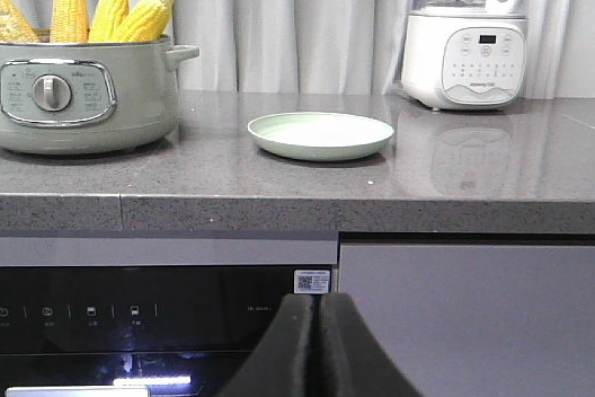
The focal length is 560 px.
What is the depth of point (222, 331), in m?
0.641
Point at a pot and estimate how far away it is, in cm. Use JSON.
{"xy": [50, 99], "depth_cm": 60.1}
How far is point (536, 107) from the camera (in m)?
1.085
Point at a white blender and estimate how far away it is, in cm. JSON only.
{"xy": [465, 46], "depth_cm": 95.0}
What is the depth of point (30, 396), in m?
0.655
